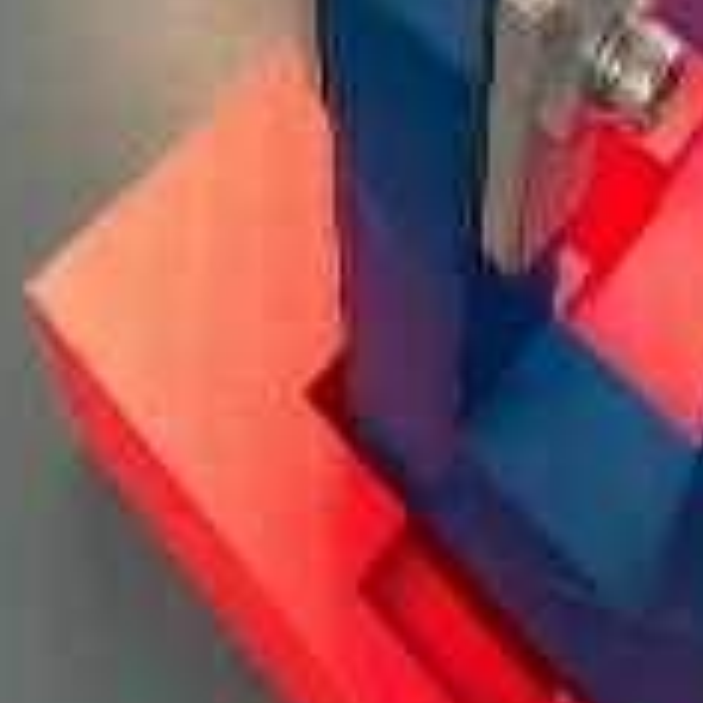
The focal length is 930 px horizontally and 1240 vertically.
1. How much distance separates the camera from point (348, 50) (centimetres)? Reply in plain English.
In this image, the depth of point (348, 50) is roughly 14.0 cm.
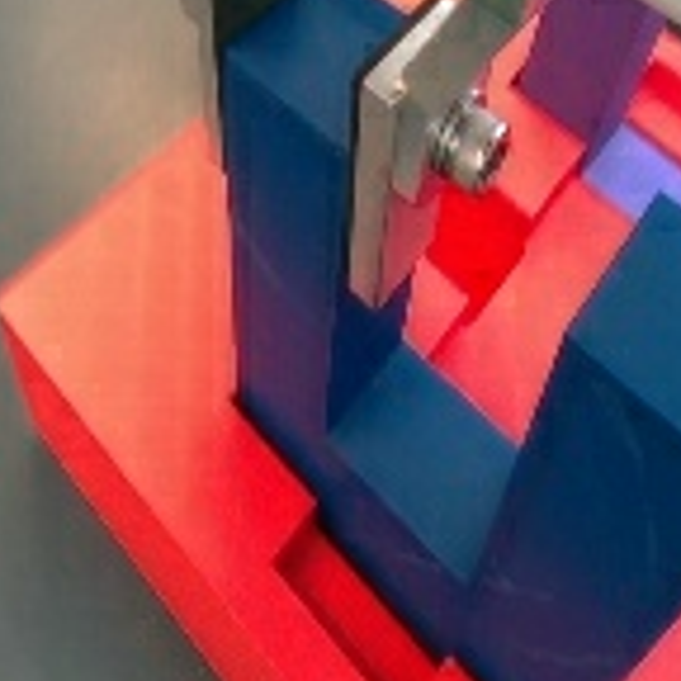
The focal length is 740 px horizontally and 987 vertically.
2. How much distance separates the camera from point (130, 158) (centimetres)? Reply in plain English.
In this image, the depth of point (130, 158) is roughly 29.6 cm.
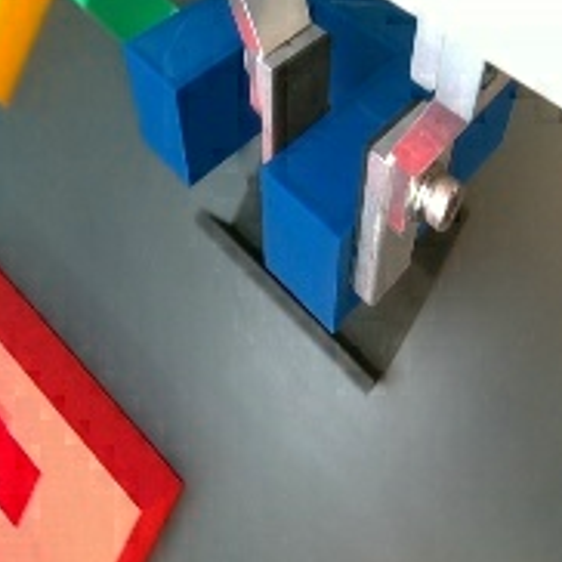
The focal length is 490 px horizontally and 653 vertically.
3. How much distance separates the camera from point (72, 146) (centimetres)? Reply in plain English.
In this image, the depth of point (72, 146) is roughly 36.2 cm.
